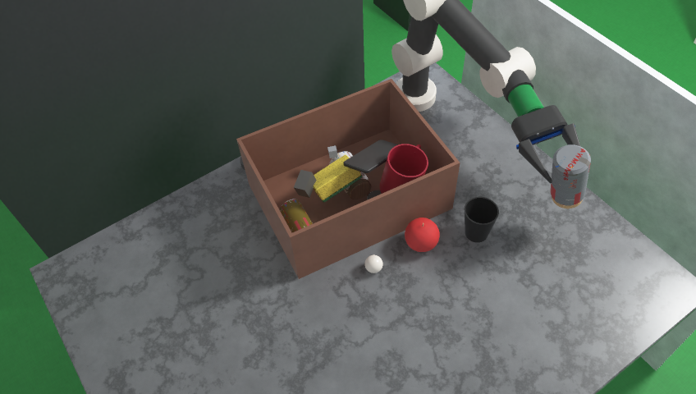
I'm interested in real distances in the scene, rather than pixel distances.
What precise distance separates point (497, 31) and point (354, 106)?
1.743 feet

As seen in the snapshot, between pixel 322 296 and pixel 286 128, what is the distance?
0.397 m

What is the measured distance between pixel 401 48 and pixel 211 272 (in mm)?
703

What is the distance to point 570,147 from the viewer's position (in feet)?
4.088

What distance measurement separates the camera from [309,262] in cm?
135.1

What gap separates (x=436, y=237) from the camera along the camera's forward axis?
1370 mm

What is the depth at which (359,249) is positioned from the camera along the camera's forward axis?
1415 mm

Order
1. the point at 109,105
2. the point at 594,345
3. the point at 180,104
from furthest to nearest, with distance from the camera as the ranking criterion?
the point at 180,104, the point at 109,105, the point at 594,345

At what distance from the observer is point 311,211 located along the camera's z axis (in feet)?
4.877

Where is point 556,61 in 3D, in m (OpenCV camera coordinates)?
(0.538, -0.349, 1.614)

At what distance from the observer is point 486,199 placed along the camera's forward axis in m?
1.382

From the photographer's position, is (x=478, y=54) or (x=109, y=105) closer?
(x=478, y=54)

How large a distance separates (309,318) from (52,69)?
2.841ft

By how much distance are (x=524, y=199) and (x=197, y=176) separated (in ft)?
3.559

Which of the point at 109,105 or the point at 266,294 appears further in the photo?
the point at 109,105

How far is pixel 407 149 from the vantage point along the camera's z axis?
1.407 metres

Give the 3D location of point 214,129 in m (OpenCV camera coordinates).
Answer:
(-0.419, -0.213, 1.966)

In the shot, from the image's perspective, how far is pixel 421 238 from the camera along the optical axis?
1359mm

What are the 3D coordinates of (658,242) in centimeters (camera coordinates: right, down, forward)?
(81.0, 11.9, 162.8)

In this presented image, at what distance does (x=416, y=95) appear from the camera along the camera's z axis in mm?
1649

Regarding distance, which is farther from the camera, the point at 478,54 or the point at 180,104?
the point at 180,104

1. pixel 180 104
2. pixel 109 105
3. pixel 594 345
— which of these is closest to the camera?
pixel 594 345

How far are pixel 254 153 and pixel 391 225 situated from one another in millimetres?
363
